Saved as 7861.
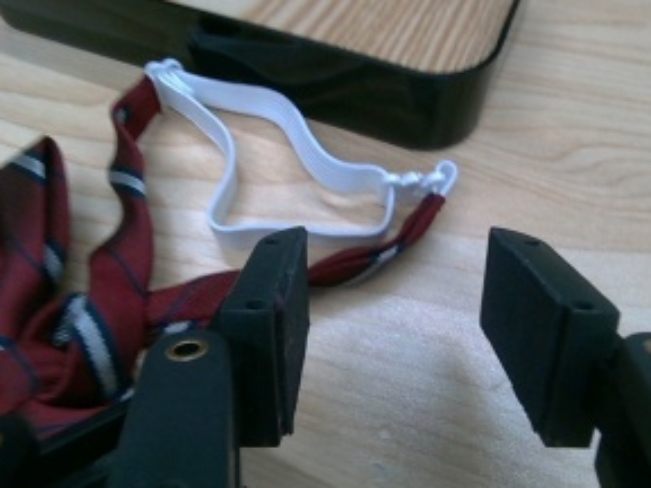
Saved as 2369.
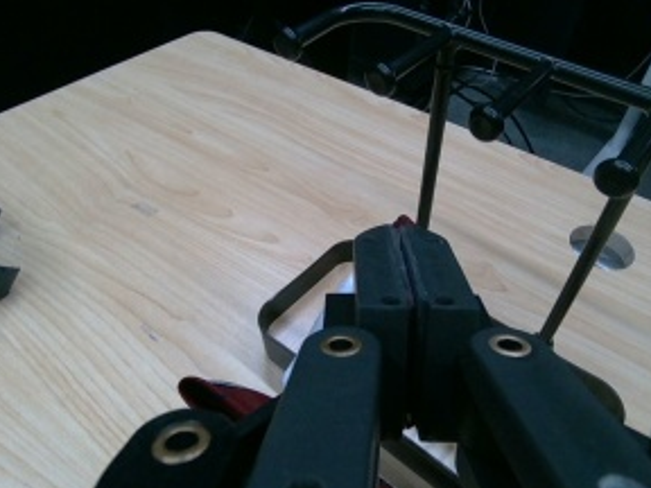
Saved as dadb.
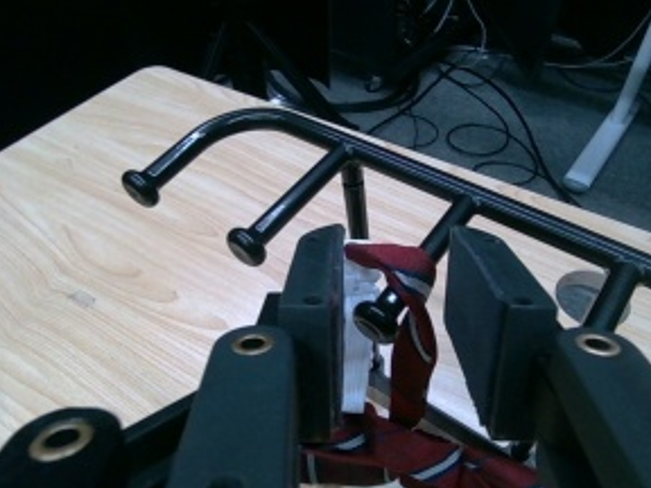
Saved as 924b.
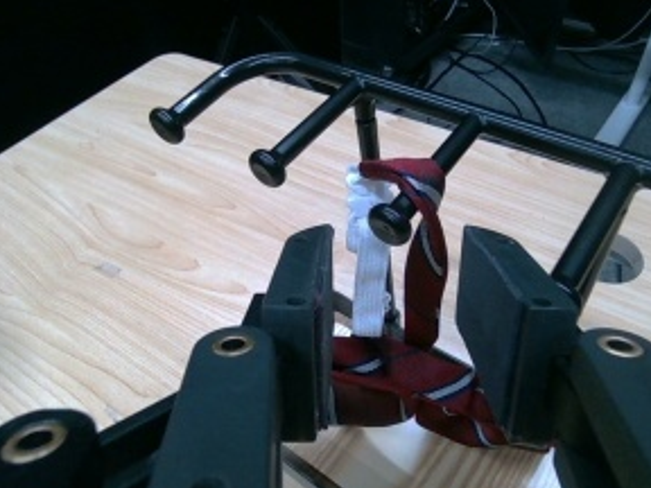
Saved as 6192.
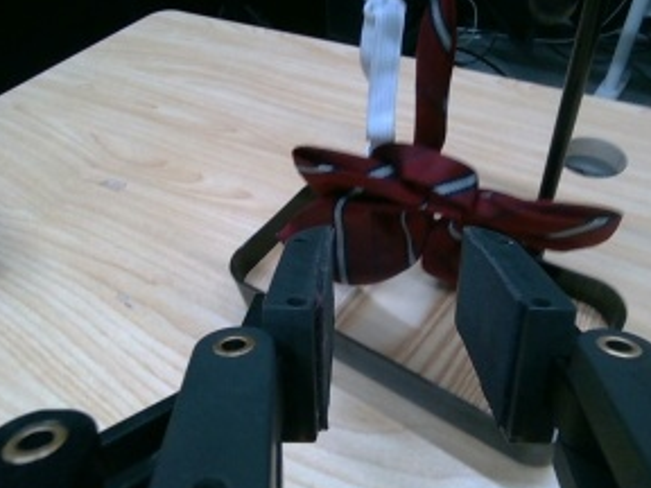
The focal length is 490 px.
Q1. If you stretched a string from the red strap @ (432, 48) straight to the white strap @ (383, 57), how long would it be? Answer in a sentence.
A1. The red strap @ (432, 48) and the white strap @ (383, 57) are 1.9 centimetres apart.

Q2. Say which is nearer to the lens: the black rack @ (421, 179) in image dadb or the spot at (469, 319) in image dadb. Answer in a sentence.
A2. Between the black rack @ (421, 179) in image dadb and the spot at (469, 319) in image dadb, the lens is nearest to the spot at (469, 319) in image dadb.

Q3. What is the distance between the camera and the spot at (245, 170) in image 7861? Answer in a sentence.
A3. The z-distance from the camera to the spot at (245, 170) in image 7861 is 15.6 centimetres.

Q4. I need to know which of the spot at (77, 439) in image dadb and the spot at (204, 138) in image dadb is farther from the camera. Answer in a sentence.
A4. In terms of distance to the camera, between the spot at (77, 439) in image dadb and the spot at (204, 138) in image dadb the larger belongs to the spot at (204, 138) in image dadb.

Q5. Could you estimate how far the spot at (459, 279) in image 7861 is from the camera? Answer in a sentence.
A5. The distance from the camera to the spot at (459, 279) in image 7861 is 13.1 centimetres.

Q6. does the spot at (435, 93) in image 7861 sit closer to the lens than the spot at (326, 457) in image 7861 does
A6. no

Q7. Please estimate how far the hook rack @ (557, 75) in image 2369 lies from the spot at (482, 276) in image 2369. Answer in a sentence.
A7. The distance separating the hook rack @ (557, 75) in image 2369 and the spot at (482, 276) in image 2369 is roughly 19.7 centimetres.

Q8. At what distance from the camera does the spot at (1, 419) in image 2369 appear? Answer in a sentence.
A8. The depth of the spot at (1, 419) in image 2369 is 28.9 centimetres.

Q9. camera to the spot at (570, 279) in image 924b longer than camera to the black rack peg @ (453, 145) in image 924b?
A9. no

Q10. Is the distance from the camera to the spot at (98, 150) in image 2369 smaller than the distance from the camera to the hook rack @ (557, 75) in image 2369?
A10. no

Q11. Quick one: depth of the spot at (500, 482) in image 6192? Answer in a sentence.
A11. The z-distance from the camera to the spot at (500, 482) in image 6192 is 21.4 centimetres.

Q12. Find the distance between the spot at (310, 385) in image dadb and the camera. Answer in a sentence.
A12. The spot at (310, 385) in image dadb has a depth from the camera of 7.8 centimetres.

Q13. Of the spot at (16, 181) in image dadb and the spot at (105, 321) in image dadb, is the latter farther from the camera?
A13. no

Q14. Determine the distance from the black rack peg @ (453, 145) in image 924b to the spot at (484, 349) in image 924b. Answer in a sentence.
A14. A string stretched from the black rack peg @ (453, 145) in image 924b to the spot at (484, 349) in image 924b would measure 7.0 centimetres.

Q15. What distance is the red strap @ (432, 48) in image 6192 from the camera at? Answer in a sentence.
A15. From where the picture was taken, the red strap @ (432, 48) in image 6192 is about 16.7 centimetres away.

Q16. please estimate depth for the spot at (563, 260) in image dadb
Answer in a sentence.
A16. Seen from the camera, the spot at (563, 260) in image dadb lies at a depth of 35.2 centimetres.

